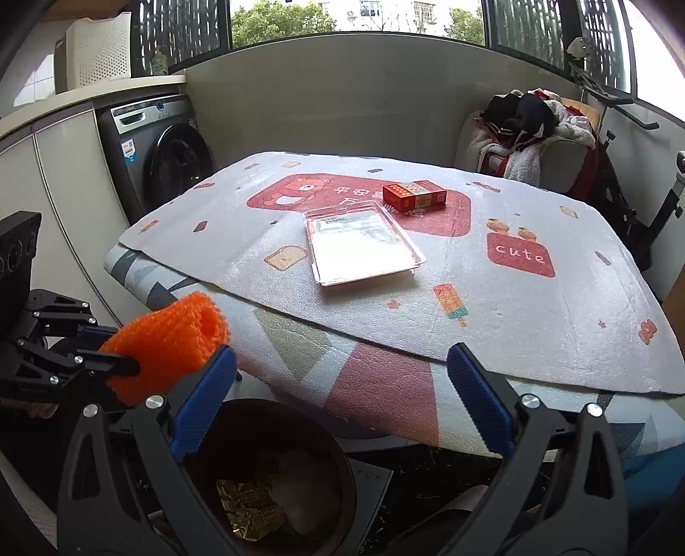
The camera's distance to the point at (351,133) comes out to 45.4 inches.
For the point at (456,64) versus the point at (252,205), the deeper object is the point at (456,64).
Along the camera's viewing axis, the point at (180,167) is 37.9 inches out.
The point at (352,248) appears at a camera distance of 11.0 inches.
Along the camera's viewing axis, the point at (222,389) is 3.6 inches out.
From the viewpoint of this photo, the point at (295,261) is 11.4 inches away.
